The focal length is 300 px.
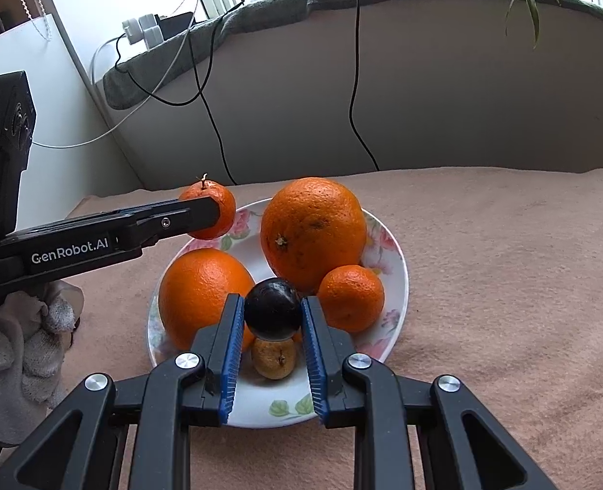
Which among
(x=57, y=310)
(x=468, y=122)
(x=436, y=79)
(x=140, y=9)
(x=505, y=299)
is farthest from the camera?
(x=140, y=9)

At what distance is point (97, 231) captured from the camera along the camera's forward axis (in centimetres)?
9.7

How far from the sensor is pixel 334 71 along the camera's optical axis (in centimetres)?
34.0

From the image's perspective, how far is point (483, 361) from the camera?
144 millimetres

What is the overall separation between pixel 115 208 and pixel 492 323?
18.95 inches

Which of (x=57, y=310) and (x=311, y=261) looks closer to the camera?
(x=57, y=310)

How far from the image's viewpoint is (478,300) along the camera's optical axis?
0.17 m

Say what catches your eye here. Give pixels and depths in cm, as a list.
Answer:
- dark plum [271, 308]: 11.6 cm
- pink cloth [510, 310]: 15.9 cm
- small yellowish fruit [274, 359]: 15.8 cm
- white floral plate [393, 256]: 18.1 cm
- small mandarin [350, 297]: 14.6 cm

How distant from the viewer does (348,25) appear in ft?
0.96

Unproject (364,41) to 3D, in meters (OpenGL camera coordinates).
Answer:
(0.086, 0.249, -0.302)

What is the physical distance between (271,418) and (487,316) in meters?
0.14

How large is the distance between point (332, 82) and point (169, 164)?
354mm

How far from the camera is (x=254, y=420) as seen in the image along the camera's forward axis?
0.13 metres

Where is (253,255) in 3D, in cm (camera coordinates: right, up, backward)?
(-3.9, -0.9, -24.0)

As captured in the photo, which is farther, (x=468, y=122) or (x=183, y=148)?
(x=183, y=148)

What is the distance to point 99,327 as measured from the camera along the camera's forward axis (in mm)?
235

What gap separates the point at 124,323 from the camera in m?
0.23

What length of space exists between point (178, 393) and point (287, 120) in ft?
1.33
